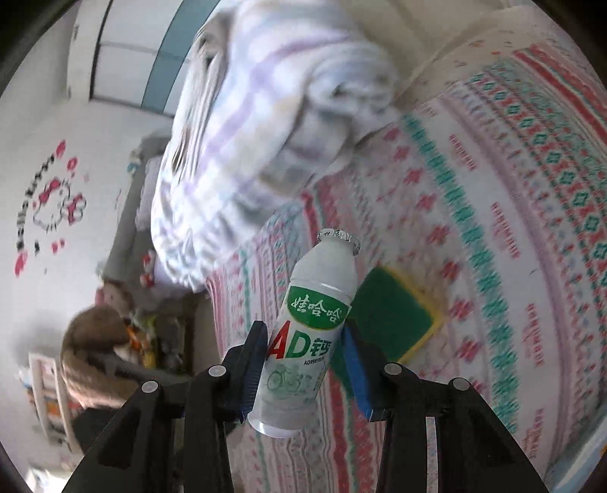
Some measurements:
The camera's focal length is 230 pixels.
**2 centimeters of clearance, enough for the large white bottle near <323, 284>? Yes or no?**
no

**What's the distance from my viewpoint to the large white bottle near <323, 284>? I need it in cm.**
11.1

